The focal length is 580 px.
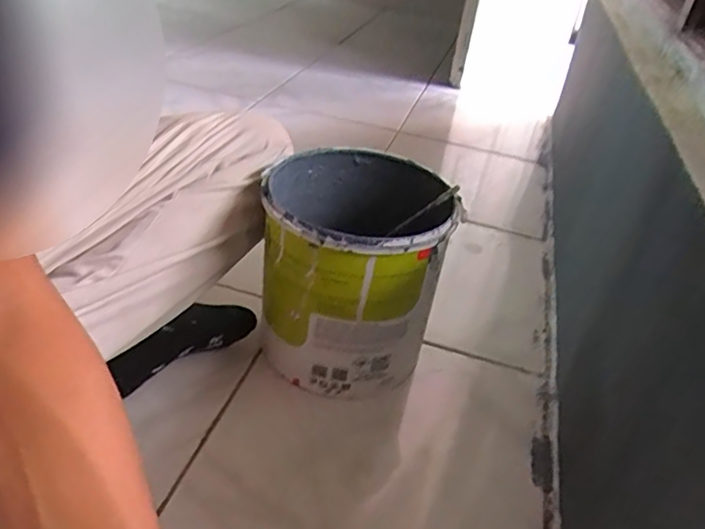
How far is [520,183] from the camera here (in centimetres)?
110.8

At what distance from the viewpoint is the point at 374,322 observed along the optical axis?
1.716ft

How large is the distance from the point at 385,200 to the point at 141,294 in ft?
0.85

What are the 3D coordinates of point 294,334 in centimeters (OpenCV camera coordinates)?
(-5.5, 6.6, 54.7)

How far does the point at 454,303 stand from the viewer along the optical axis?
73.8 cm

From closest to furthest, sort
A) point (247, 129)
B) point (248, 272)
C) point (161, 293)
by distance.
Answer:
1. point (161, 293)
2. point (247, 129)
3. point (248, 272)

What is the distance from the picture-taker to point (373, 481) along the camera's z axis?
0.51 metres

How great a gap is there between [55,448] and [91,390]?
3.2 centimetres

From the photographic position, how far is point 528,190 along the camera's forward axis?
1.07 meters

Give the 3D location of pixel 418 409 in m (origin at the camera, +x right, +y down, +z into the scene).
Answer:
(0.066, 0.144, 0.573)

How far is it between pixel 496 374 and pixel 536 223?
436 millimetres

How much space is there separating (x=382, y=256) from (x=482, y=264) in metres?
0.40

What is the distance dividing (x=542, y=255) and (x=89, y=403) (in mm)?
724

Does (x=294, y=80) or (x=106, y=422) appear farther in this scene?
(x=294, y=80)

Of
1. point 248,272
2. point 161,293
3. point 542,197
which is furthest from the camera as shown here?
point 542,197

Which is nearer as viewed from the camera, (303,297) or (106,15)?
(303,297)

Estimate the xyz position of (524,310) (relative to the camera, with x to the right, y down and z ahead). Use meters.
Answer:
(0.223, 0.059, 0.751)

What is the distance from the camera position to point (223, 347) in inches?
22.95

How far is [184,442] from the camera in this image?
502mm

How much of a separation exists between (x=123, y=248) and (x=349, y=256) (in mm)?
190

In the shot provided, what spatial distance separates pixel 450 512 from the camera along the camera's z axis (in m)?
0.49

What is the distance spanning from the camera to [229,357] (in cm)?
59.0

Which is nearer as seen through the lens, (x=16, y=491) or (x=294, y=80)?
(x=16, y=491)
